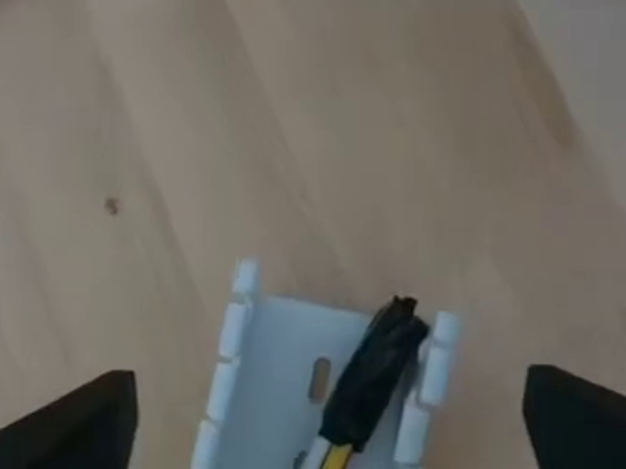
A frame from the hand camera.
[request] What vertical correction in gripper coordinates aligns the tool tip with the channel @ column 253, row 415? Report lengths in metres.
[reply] It's 0.038 metres down in the gripper's frame.
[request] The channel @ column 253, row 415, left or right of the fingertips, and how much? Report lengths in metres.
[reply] I'd say 0.016 metres left.
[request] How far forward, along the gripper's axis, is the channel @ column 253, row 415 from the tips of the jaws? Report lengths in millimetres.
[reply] 56 millimetres ahead.
